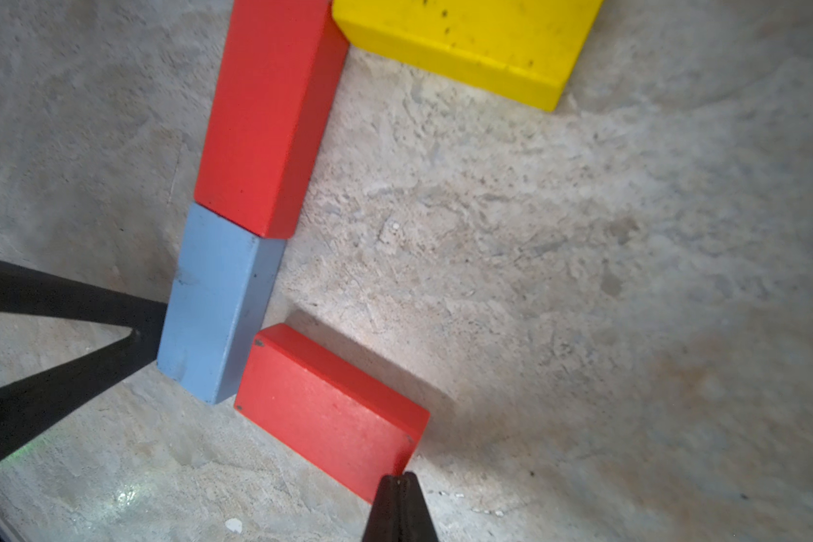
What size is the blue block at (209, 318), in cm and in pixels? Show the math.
Real span ≈ 6.0 cm
Endpoints: (188, 391), (237, 226)
Apparent span = √((237 − 188)² + (391 − 226)²) = 172 px
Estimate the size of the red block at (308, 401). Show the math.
Real span ≈ 5.8 cm
Endpoints: (247, 364), (407, 462)
Apparent span = √((407 − 247)² + (462 − 364)²) = 188 px
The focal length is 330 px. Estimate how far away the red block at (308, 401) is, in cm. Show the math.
Distance from the camera = focal length × real span / apparent span = 330 × 5.8 / 188 = 10.2 cm
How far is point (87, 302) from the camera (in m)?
0.104
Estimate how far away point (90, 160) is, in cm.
14.2
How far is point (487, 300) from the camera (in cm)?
9.8
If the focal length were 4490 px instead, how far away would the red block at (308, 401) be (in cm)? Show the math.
Distance from the camera = focal length × real span / apparent span = 4490 × 5.8 / 188 = 138.5 cm
